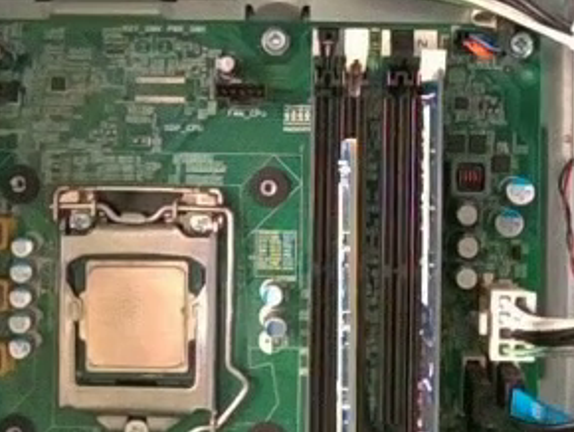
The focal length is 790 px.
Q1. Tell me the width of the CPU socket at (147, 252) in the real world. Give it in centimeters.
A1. Around 4.9 centimeters across.

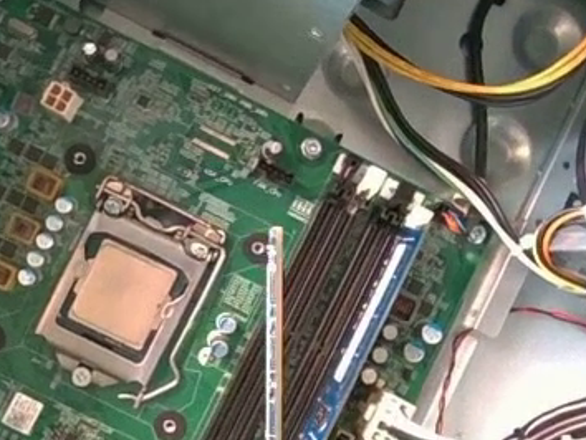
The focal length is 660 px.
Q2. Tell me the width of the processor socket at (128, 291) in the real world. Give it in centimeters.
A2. Around 5.0 centimeters across.

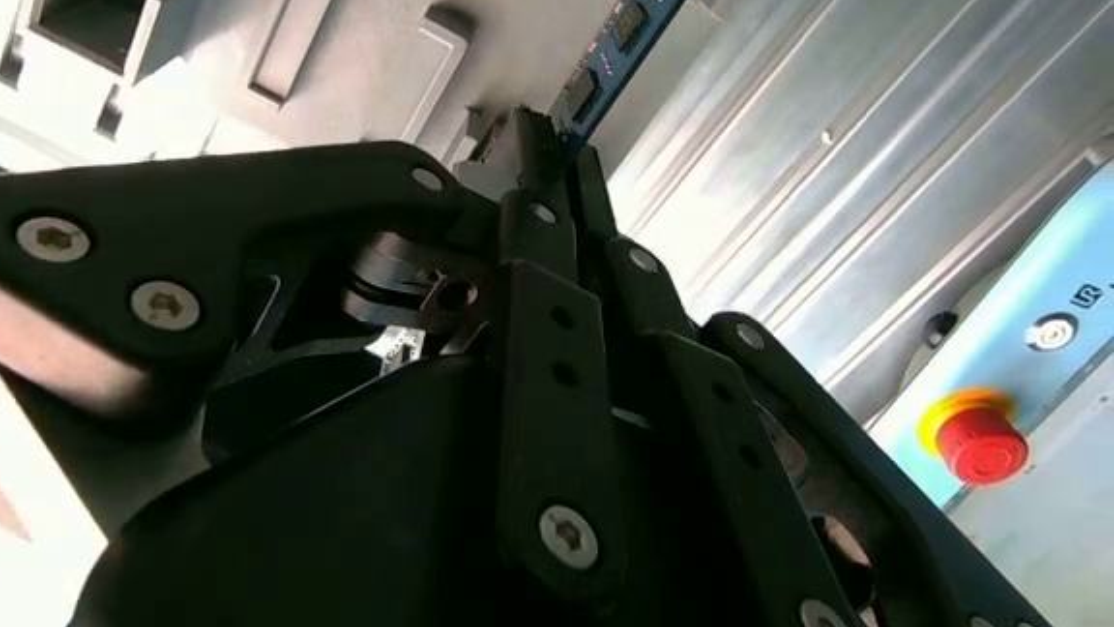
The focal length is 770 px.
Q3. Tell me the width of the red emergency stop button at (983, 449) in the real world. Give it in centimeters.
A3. Around 2.8 centimeters across.

